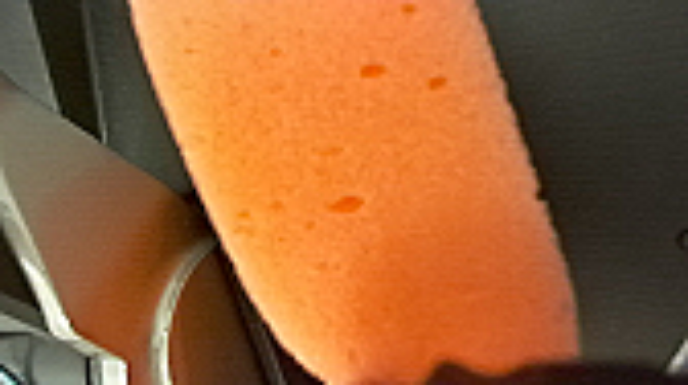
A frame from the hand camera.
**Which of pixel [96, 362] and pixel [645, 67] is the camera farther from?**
pixel [96, 362]

